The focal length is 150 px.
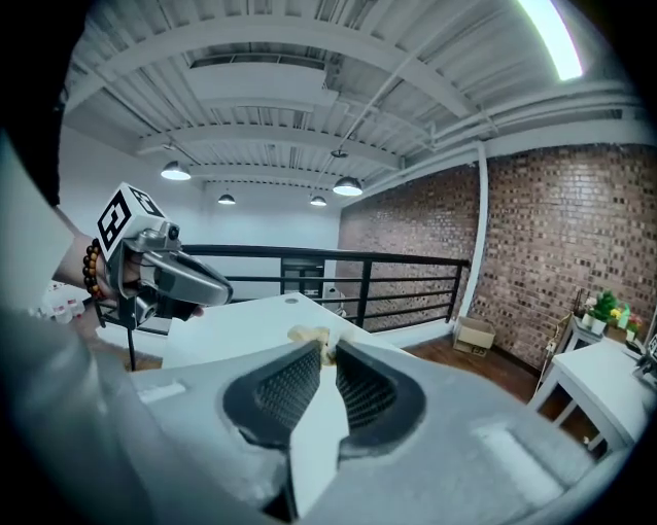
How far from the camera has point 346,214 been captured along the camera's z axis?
6.025 metres

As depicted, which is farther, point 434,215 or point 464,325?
point 434,215

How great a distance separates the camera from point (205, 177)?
455.7 centimetres

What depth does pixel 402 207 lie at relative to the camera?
119.86 inches

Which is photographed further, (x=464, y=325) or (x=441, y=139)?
(x=441, y=139)

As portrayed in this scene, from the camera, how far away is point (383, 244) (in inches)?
144.08

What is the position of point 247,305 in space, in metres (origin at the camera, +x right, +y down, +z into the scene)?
(-0.361, 0.190, 0.639)

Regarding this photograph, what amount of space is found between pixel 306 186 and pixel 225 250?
5773 mm

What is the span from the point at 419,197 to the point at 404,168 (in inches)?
37.40

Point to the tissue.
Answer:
[309, 336]

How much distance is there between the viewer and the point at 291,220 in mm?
5988

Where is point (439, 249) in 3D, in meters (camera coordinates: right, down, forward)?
(1.722, -0.207, 2.138)

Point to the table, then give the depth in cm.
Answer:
(241, 322), 49.6 cm

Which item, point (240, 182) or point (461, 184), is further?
point (240, 182)

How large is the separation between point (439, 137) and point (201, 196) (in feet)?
23.950

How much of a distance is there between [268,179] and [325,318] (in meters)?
6.208

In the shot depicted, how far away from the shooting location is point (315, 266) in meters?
6.314

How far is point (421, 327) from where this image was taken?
1.628m

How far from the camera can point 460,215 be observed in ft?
5.724
